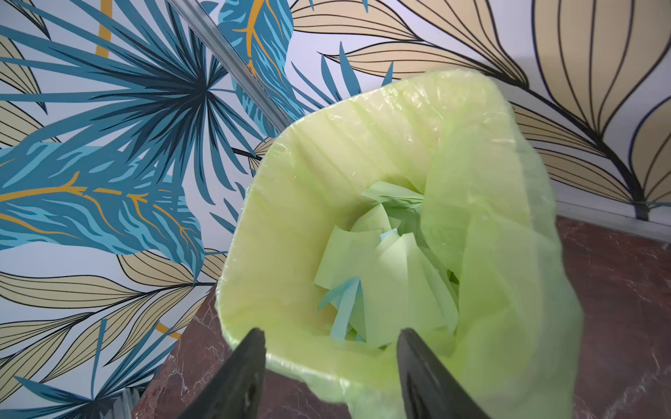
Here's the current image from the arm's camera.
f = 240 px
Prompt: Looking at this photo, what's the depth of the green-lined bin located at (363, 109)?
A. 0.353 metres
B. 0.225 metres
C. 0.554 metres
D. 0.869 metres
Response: B.

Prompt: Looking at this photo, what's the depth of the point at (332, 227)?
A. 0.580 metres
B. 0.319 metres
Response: B.

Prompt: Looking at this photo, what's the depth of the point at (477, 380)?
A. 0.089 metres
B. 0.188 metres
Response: A.

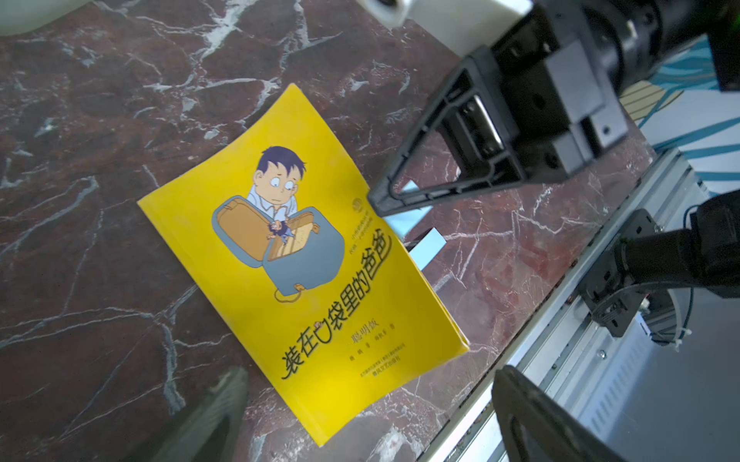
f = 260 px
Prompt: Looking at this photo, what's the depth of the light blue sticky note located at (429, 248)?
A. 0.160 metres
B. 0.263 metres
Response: B.

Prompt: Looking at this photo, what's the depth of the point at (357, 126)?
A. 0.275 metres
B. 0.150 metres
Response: A.

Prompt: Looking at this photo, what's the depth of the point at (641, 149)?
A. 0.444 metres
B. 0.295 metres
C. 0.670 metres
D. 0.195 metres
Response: A.

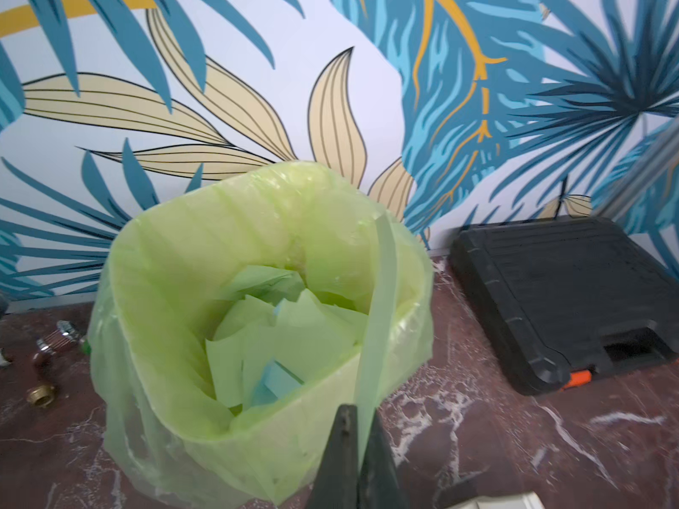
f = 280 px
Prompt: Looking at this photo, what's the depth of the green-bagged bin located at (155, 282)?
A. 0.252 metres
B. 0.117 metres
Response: A.

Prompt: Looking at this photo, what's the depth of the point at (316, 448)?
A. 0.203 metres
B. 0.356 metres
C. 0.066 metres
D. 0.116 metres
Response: A.

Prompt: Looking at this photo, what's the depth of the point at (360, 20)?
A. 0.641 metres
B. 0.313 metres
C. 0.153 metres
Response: B.

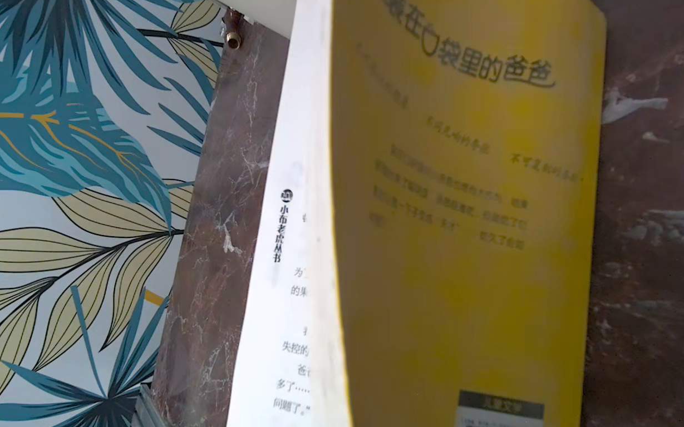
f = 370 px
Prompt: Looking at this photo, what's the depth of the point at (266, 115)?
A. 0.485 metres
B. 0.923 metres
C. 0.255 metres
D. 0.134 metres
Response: A.

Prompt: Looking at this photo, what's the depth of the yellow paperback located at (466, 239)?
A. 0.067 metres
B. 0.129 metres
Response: B.

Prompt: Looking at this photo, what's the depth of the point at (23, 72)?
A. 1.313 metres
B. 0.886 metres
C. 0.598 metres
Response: C.

